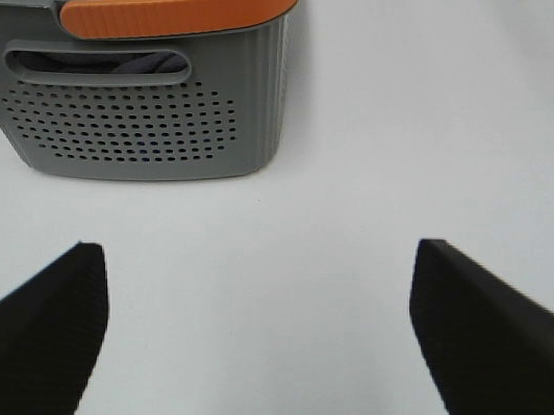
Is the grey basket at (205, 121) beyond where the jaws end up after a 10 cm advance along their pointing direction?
Yes.
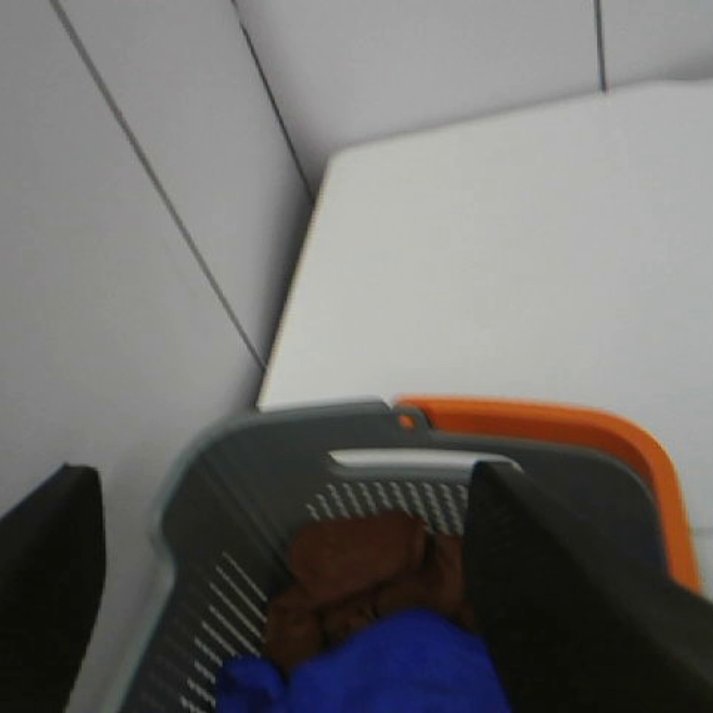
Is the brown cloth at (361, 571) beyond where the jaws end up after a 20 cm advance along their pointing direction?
Yes.
